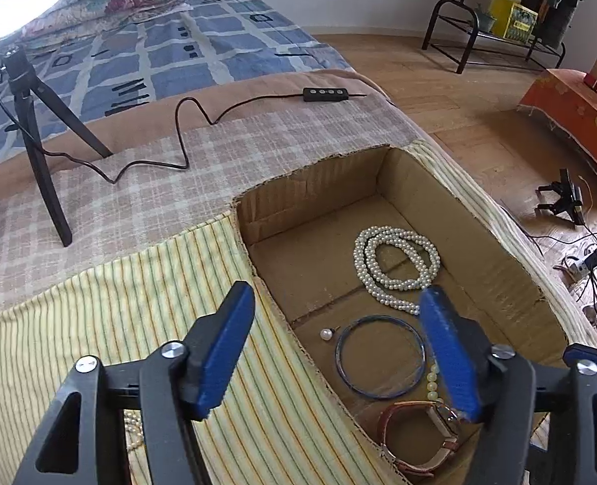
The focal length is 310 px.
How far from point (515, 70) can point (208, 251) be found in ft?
7.937

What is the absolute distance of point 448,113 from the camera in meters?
1.073

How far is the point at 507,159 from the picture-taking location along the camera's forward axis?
94.2cm

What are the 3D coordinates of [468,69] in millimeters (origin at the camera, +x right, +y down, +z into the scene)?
(974, -997, 1422)

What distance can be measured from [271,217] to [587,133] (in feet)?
4.916

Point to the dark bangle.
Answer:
(380, 355)

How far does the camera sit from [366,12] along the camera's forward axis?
1.418m

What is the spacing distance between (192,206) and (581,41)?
124.84 inches

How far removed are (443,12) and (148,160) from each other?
193.0cm

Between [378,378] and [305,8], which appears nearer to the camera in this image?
[378,378]

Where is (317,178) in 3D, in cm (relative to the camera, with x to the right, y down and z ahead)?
(1.6, -5.4, 26.3)

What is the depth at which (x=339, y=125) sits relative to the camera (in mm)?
393

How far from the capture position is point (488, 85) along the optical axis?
1.321 m

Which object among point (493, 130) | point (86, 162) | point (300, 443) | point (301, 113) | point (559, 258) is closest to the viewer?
point (300, 443)

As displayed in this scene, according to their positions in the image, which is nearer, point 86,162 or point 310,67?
point 86,162

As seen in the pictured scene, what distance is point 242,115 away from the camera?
390 mm

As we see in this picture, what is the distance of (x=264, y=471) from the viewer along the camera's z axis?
0.574 ft

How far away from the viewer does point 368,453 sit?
18.6cm
